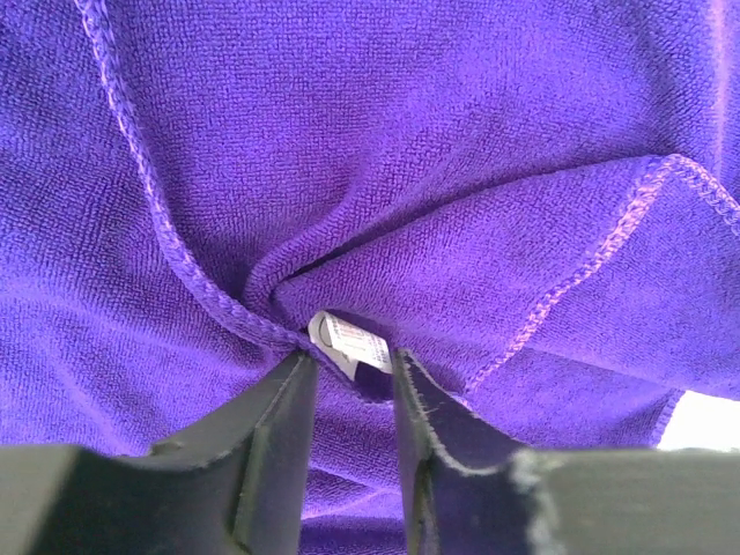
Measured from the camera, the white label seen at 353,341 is 13.4 centimeters away.
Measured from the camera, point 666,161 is 11.8 centimeters away.
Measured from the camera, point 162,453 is 6.6 centimeters away.
